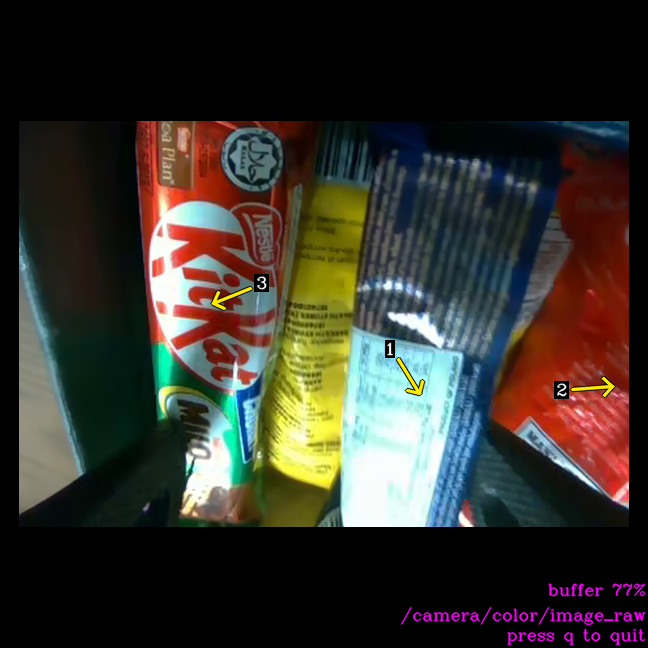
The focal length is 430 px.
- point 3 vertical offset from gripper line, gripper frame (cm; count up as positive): 4
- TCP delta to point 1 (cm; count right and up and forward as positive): [2, 2, -1]
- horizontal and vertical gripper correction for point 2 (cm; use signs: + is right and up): [7, 1]
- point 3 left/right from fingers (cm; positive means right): -2
